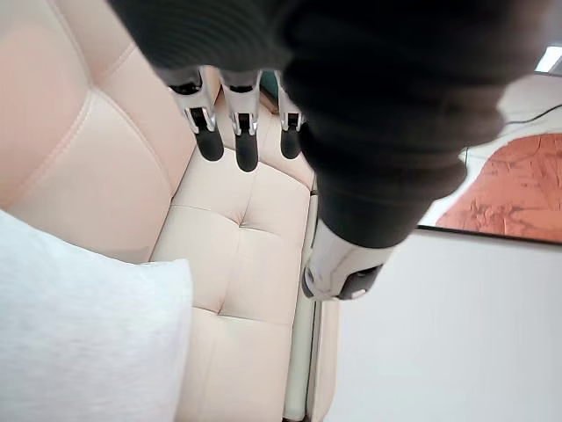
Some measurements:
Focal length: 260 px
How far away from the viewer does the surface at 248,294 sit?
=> 616 mm
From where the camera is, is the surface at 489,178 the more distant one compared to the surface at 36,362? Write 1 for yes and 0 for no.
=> 1
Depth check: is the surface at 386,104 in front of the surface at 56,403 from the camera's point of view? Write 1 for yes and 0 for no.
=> 1
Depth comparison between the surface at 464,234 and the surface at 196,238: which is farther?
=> The surface at 464,234
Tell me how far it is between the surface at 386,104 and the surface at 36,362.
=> 196 mm
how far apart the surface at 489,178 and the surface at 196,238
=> 1039 mm
